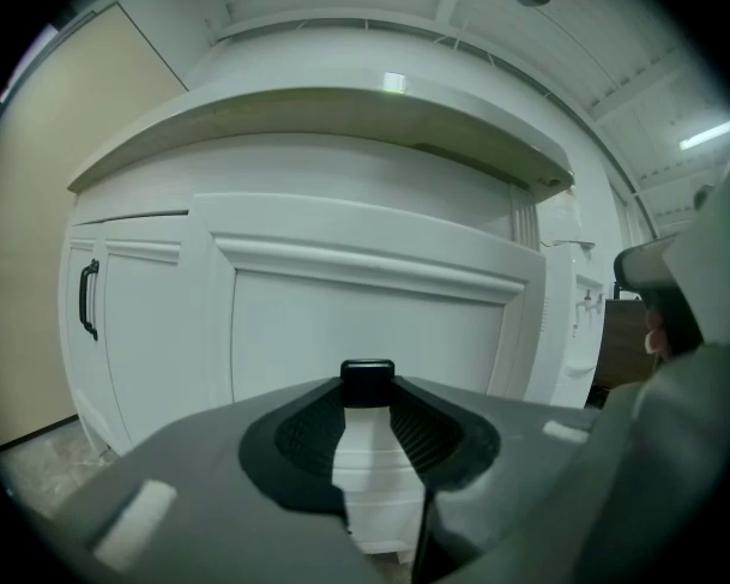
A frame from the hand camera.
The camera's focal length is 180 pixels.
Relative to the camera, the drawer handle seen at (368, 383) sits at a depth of 103 mm.
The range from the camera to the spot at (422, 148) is 148 mm.
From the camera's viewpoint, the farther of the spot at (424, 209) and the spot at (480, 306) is the spot at (424, 209).
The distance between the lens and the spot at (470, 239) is 120 mm.
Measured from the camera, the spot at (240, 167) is 137 mm away.
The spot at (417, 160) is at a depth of 150 mm.
